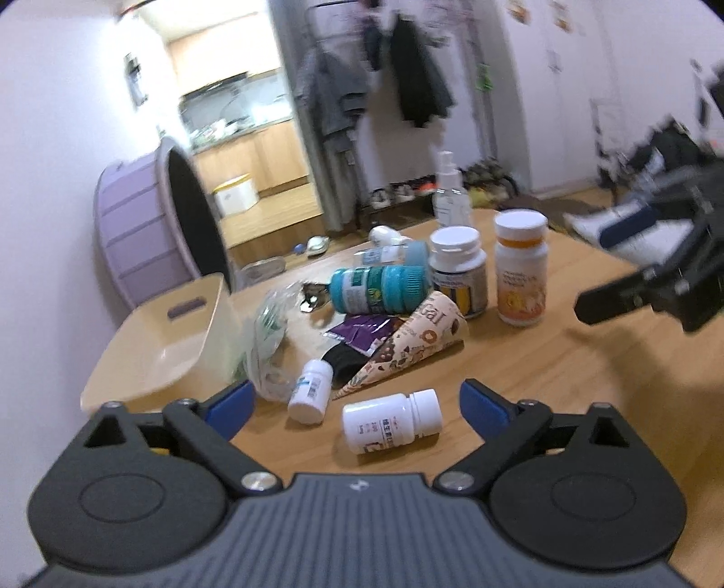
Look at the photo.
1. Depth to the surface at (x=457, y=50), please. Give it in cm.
175.6 cm.
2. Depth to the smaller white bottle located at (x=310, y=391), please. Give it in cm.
23.4 cm.
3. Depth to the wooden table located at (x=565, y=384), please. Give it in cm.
20.5 cm.
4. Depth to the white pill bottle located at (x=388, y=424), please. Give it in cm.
19.3 cm.
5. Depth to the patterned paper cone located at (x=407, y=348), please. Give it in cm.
25.6 cm.
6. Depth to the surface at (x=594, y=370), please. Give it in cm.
20.4 cm.
